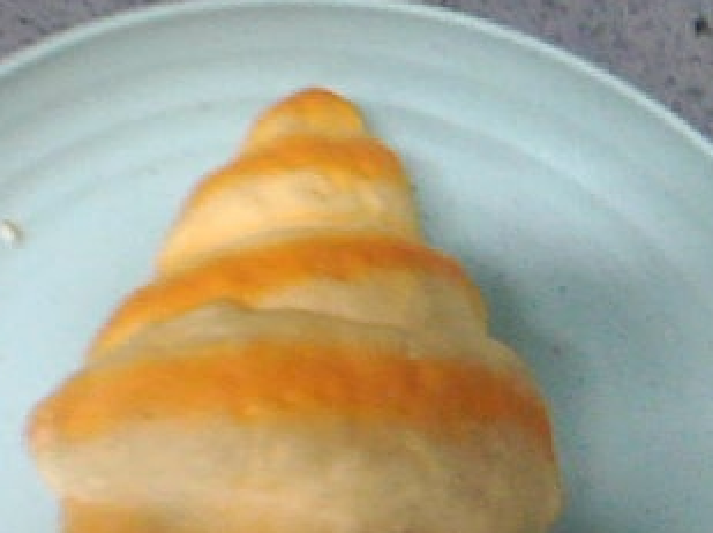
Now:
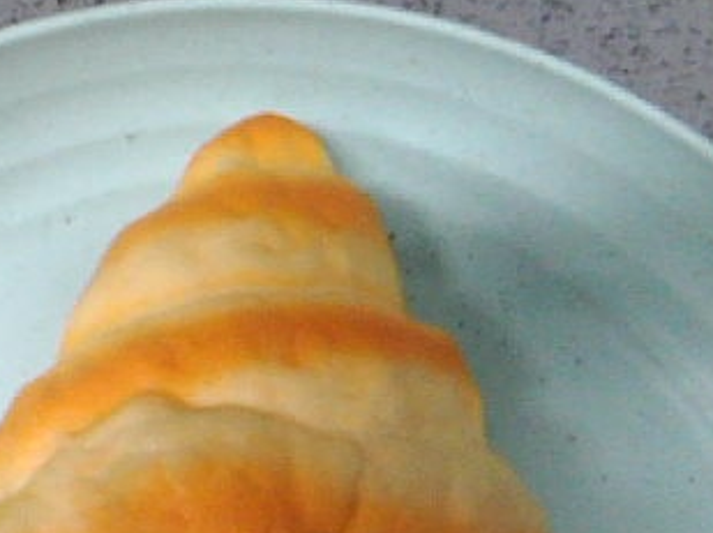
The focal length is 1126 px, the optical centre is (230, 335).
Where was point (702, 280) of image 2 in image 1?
[663, 224]
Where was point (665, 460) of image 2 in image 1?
[632, 370]
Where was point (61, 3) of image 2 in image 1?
out of view
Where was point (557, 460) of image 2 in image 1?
[544, 369]
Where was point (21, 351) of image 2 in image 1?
[115, 275]
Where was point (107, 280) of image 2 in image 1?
[190, 209]
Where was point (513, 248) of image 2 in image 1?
[512, 199]
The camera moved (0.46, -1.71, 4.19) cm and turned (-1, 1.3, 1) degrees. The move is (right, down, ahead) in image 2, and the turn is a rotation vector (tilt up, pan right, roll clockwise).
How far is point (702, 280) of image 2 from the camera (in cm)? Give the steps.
Match in image 1: (663, 224)
Lens distortion: small
Without the rotation = (663, 224) rotated by (1, -1.3, -1) degrees = (633, 198)
Parallax in y = 198 - 280 = -82 px
Pixels from centre = 198 - 335 = -137 px
Depth = (focal length × move down - pixels from centre × move ahead) / parallax = (1126 × (-1.71) - (-137) × 4.19) / (-82) = (-1925.46 - (-574.03)) / (-82) = -1351.43 / (-82) = 16.5 cm
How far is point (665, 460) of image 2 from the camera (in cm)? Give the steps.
Match in image 1: (632, 370)
Lens distortion: small
Without the rotation = (632, 370) rotated by (1, -1.3, -1) degrees = (604, 343)
Parallax in y = 343 - 460 = -117 px
Pixels from centre = 343 - 335 = 8 px
Depth = (focal length × move down - pixels from centre × move ahead) / parallax = (1126 × (-1.71) - 8 × 4.19) / (-117) = (-1925.46 - 33.52) / (-117) = -1958.98 / (-117) = 16.7 cm
